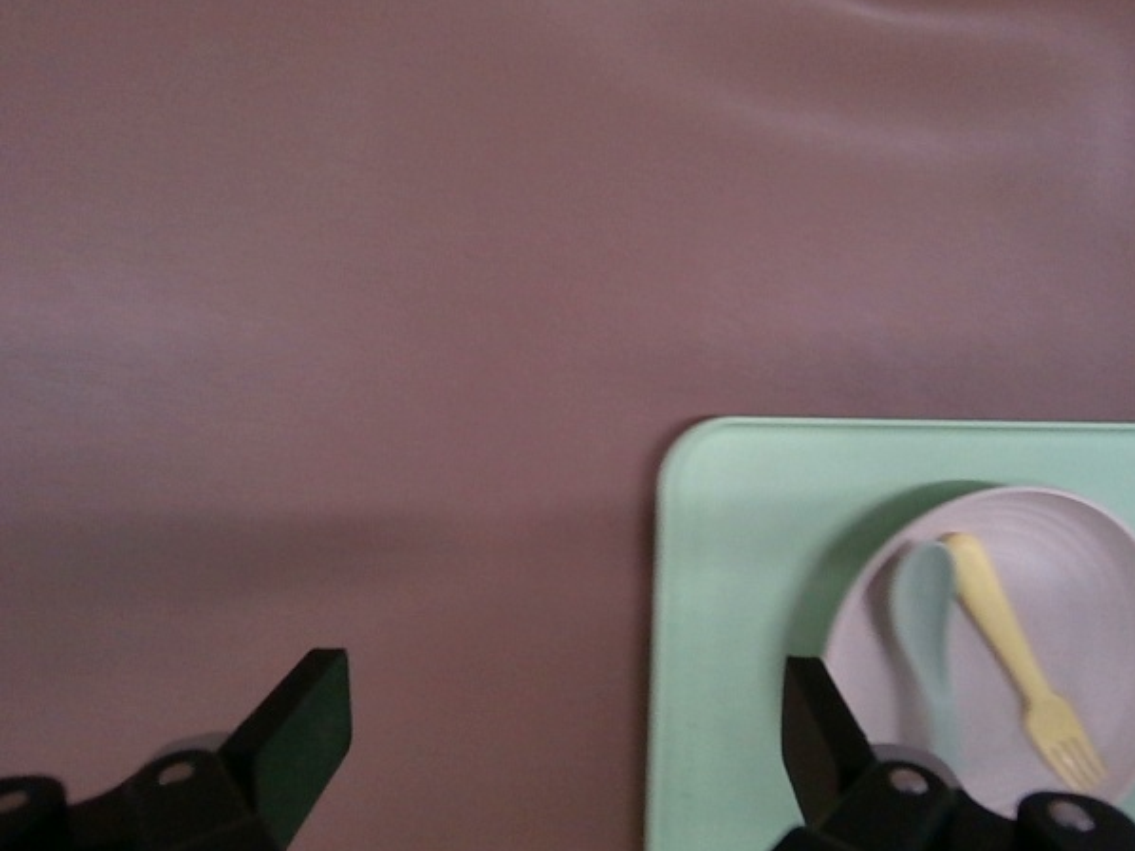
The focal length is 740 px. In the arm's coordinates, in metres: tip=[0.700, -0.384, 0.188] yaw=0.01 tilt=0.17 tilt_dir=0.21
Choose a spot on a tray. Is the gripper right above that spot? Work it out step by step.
Tray: at (773, 506)
Spot straight below the gripper: (529, 531)
Offset right in the picture ≈ 0.118 m
Offset up in the picture ≈ 0.007 m
Picture right, in the arm's axes = (cos(yaw), sin(yaw)) = (cos(0.01), sin(0.01)) = (1.000, 0.010)
Picture up, in the arm's axes = (-sin(yaw), cos(yaw)) = (-0.010, 1.000)
Move = offset right · picture right + offset up · picture up = 0.118 · (1.000, 0.010) + 0.007 · (-0.010, 1.000) = (0.118, 0.008) m
New position = tip + move = (0.700, -0.384) + (0.118, 0.008) = (0.818, -0.376) m
Length of the move = √(0.118² + 0.008²) = 0.118 m
Lined up (within 0.02 m)? 0.118 ≥ 0.02, so no
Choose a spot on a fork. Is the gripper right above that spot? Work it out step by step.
Fork: at (1052, 724)
Spot straight below the gripper: (529, 531)
Offset right in the picture ≈ 0.261 m
Offset up in the picture ≈ -0.111 m
Picture right, in the arm's axes = (cos(yaw), sin(yaw)) = (cos(0.01), sin(0.01)) = (1.000, 0.010)
Picture up, in the arm's axes = (-sin(yaw), cos(yaw)) = (-0.010, 1.000)
Move = offset right · picture right + offset up · picture up = 0.261 · (1.000, 0.010) + (-0.111) · (-0.010, 1.000) = (0.262, -0.108) m
New position = tip + move = (0.700, -0.384) + (0.262, -0.108) = (0.962, -0.492) m
Length of the move = √(0.262² + (-0.108)²) = 0.283 m
Lined up (within 0.02 m)? 0.283 ≥ 0.02, so no
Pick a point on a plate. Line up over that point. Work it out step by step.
Plate: at (1082, 580)
Spot straight below the gripper: (529, 531)
Offset right in the picture ≈ 0.282 m
Offset up in the picture ≈ -0.039 m
Picture right, in the arm's axes = (cos(yaw), sin(yaw)) = (cos(0.01), sin(0.01)) = (1.000, 0.010)
Picture up, in the arm's axes = (-sin(yaw), cos(yaw)) = (-0.010, 1.000)
Move = offset right · picture right + offset up · picture up = 0.282 · (1.000, 0.010) + (-0.039) · (-0.010, 1.000) = (0.282, -0.036) m
New position = tip + move = (0.700, -0.384) + (0.282, -0.036) = (0.982, -0.420) m
Length of the move = √(0.282² + (-0.036)²) = 0.284 m
Lined up before the move (within 0.02 m)? 0.284 ≥ 0.02, so no
